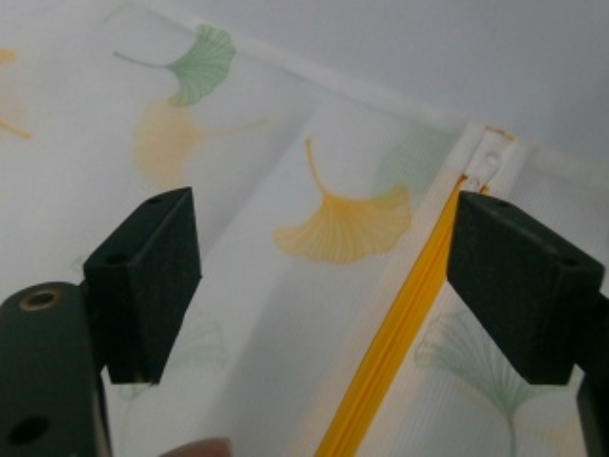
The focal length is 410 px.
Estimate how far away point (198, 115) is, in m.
0.188
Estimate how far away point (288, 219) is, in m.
0.163
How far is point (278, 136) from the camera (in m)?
0.183
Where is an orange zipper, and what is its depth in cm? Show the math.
Location: (389, 343)
Opposite edges: (386, 315), (417, 330)
Span in pixels = √((417 - 386)² + (330 - 315)²) = 34 px
Actual span ≈ 1.1 cm
Depth = focal length · actual span / span in pixels = 410 · 1.1 / 34 = 13.3 cm
